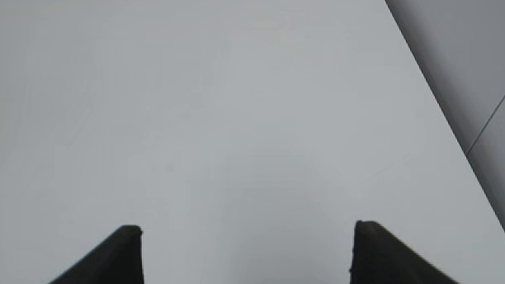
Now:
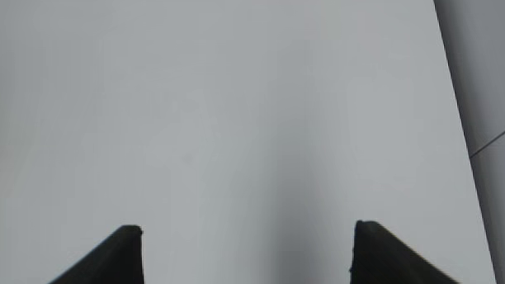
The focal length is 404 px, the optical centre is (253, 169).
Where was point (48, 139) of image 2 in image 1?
[18, 161]
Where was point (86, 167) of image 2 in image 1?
[57, 183]
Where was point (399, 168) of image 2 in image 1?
[393, 160]
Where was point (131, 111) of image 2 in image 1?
[109, 130]
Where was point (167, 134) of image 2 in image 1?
[146, 147]
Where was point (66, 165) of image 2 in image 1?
[35, 183]
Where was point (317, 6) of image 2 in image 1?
[289, 35]
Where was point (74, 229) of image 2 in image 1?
[38, 247]
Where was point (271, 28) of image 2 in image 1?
[247, 54]
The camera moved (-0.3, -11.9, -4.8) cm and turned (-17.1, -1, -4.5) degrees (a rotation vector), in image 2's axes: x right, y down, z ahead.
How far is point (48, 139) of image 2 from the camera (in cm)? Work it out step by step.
Same point in image 1: (18, 161)
Lens distortion: small
Corrected for the turn = (18, 161) rotated by (17.1, 1, 4.5) degrees = (20, 17)
Shift in y = 17 − 139 = -122 px
Pixels from centre = 17 − 169 = -152 px
Depth = (focal length × move down − pixels from centre × move ahead) ÷ shift = (404 × (-11.9) − (-152) × (-4.8)) ÷ (-122) = (-4807.6 − 729.6) ÷ (-122) = -5537.2 ÷ (-122) = 45.4 cm
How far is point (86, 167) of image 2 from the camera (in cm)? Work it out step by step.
Same point in image 1: (57, 183)
Lens distortion: small
Corrected for the turn = (57, 183) rotated by (17.1, 1, 4.5) degrees = (62, 44)
Shift in y = 44 − 167 = -123 px
Pixels from centre = 44 − 169 = -125 px
Depth = (focal length × move down − pixels from centre × move ahead) ÷ shift = (404 × (-11.9) − (-125) × (-4.8)) ÷ (-123) = (-4807.6 − 600) ÷ (-123) = -5407.6 ÷ (-123) = 44.0 cm
